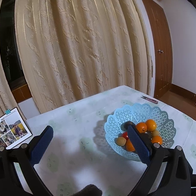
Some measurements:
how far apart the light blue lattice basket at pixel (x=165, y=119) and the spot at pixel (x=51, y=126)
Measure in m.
0.437

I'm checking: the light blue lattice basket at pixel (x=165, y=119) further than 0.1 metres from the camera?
Yes.

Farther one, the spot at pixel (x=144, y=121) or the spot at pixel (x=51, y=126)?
spot at pixel (x=51, y=126)

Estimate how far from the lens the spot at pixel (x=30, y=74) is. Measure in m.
0.472

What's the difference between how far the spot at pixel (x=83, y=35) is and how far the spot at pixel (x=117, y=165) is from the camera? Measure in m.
0.368

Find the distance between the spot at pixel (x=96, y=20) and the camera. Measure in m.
0.578

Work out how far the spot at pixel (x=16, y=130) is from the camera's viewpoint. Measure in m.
0.261

